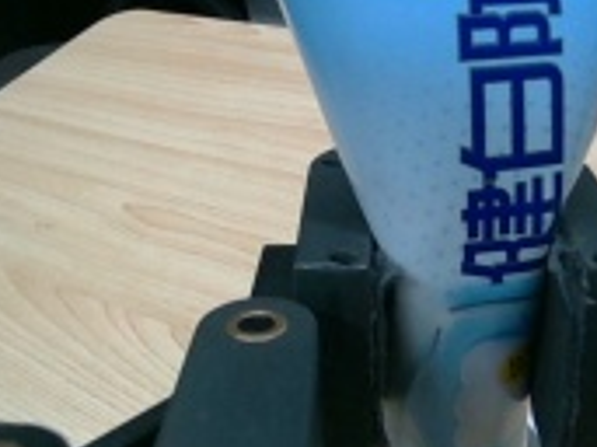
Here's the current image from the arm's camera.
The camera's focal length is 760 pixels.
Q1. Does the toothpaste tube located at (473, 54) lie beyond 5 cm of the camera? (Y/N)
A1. Y

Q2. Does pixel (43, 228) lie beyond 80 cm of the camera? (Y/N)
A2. N

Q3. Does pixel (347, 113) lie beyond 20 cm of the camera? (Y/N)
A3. N

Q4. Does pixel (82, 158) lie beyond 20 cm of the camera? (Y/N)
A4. Y

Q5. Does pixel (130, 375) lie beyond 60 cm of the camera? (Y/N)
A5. N

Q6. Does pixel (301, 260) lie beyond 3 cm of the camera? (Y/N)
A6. Y

